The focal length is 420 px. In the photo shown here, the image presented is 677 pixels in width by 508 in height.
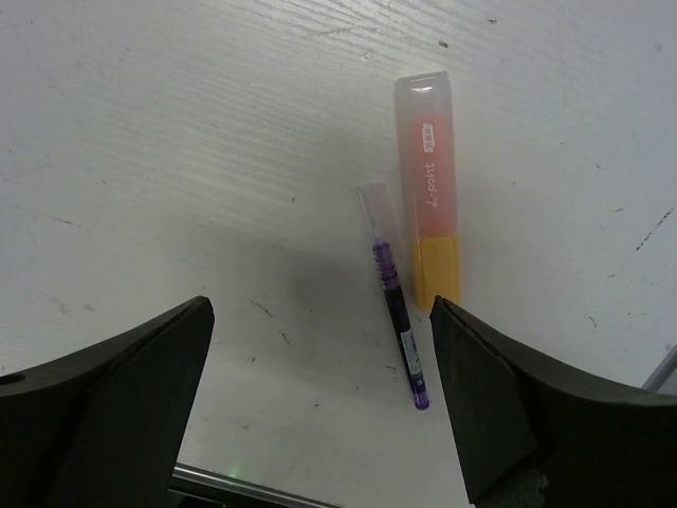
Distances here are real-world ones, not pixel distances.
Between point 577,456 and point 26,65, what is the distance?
25.0 centimetres

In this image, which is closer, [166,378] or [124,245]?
[166,378]

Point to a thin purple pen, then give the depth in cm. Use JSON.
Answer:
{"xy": [398, 312], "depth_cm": 22.6}

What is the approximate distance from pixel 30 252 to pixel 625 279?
1.074ft

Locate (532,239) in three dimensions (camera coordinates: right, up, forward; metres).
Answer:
(0.101, 0.011, 0.215)

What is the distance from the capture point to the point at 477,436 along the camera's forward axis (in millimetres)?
102

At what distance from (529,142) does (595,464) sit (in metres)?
0.17

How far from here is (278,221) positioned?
0.707ft

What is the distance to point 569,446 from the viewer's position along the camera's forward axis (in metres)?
0.06

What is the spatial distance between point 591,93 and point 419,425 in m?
0.21

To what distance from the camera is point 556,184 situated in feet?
0.66

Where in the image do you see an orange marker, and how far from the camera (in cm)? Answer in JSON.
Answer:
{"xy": [430, 191], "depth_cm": 19.5}

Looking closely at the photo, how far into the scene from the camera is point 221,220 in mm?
216

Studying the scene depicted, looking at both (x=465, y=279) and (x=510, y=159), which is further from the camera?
(x=465, y=279)

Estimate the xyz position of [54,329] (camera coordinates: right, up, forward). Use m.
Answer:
(-0.172, -0.042, 0.248)

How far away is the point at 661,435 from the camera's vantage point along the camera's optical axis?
48mm

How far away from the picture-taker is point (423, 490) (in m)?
0.29

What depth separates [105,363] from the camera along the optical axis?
0.279 feet

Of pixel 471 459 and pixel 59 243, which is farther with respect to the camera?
pixel 59 243
